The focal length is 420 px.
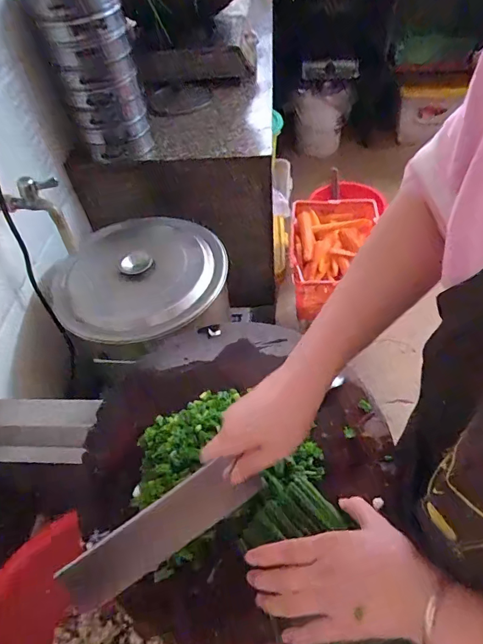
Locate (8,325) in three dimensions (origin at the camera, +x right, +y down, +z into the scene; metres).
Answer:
(-0.444, 0.005, 0.806)

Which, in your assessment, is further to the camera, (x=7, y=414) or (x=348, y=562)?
(x=7, y=414)

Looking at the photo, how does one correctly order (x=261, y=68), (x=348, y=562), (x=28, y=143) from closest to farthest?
(x=348, y=562)
(x=28, y=143)
(x=261, y=68)

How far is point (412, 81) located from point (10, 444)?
210.8 centimetres

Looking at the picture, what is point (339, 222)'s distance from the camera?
51.22 inches

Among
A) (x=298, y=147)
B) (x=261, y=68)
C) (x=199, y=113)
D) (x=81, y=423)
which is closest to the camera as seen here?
(x=81, y=423)

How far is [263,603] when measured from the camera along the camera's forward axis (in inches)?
14.91

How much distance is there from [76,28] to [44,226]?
362mm

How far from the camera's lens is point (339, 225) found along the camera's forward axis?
1275mm

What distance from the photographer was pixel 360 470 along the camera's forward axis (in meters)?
0.467

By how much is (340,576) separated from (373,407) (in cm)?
18.9

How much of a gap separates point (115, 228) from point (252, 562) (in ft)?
2.316

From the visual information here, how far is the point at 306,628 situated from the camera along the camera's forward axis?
0.364 meters

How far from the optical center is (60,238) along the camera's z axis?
31.77 inches

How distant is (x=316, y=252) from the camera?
1228mm

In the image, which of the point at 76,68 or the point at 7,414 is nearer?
the point at 7,414

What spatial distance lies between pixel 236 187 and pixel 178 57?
0.366 m

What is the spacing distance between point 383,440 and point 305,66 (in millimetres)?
2009

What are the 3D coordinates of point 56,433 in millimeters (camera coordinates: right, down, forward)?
(-251, 150, 585)

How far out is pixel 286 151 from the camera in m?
2.277

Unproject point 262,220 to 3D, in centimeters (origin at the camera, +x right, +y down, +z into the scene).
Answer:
(6.2, -29.7, 121.6)

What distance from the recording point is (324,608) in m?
0.362

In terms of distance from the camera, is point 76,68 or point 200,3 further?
point 200,3
